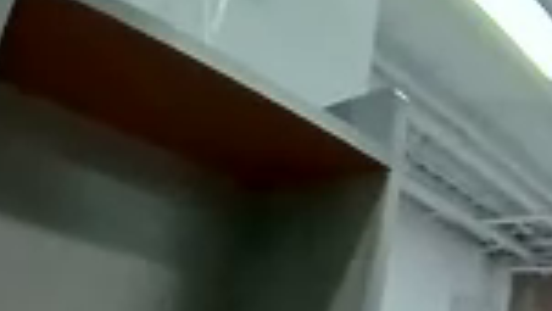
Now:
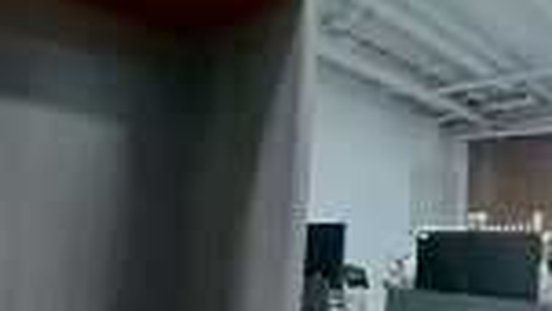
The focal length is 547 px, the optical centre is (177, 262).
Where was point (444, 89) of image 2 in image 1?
[493, 220]
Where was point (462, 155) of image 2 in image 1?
[505, 288]
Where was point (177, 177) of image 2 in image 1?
out of view
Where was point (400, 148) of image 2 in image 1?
[443, 275]
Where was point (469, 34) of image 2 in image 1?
[523, 169]
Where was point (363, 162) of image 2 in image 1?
[405, 285]
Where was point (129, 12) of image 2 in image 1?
[204, 160]
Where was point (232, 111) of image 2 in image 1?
[294, 276]
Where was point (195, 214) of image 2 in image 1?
out of view
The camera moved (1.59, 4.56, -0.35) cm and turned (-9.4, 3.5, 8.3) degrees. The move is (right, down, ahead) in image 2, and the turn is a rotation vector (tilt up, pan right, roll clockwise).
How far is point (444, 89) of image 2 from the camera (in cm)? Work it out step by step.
Match in image 1: (493, 220)
Lens distortion: too large to triangulate
Depth: about 416.1 cm
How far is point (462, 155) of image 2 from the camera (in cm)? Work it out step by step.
Match in image 1: (505, 288)
Lens distortion: too large to triangulate
Depth: about 489.8 cm
